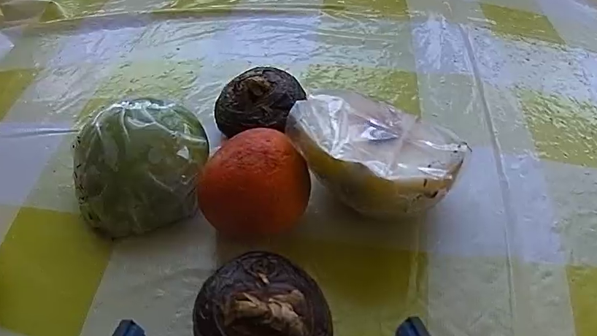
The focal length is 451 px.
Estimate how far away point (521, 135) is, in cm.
18.5
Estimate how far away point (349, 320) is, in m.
0.138
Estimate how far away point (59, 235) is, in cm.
16.8
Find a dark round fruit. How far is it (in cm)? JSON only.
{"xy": [263, 318], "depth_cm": 11.5}
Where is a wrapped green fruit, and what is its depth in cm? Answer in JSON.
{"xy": [138, 166], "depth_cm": 15.1}
